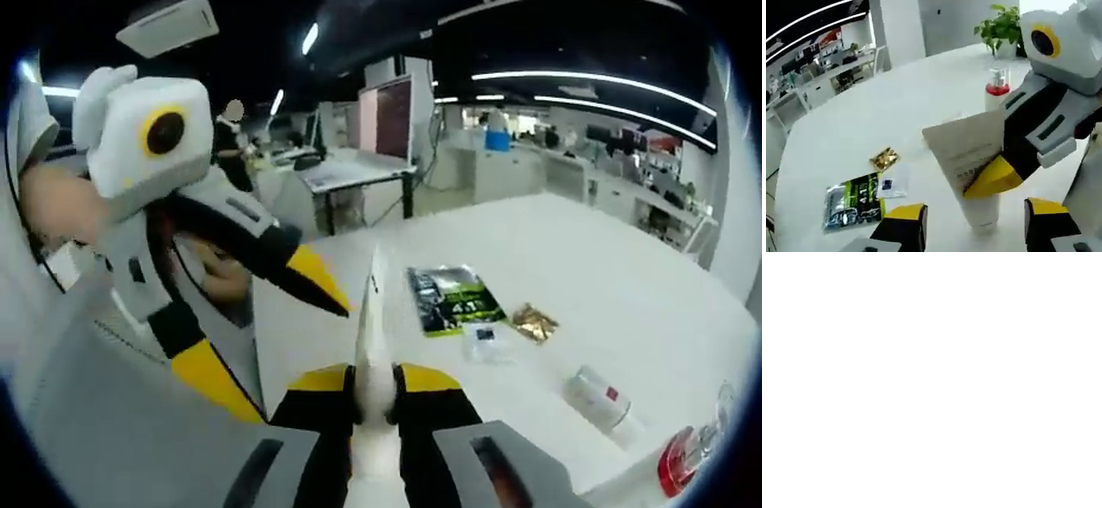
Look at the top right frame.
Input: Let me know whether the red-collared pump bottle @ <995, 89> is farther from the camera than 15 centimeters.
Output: yes
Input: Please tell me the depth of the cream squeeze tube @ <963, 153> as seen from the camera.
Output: 11.9 centimeters
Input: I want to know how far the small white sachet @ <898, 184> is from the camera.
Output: 31.2 centimeters
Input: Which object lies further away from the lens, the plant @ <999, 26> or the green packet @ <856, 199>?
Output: the plant
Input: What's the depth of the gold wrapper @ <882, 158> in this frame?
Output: 38.2 centimeters
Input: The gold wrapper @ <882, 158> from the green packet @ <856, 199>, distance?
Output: 11.9 centimeters
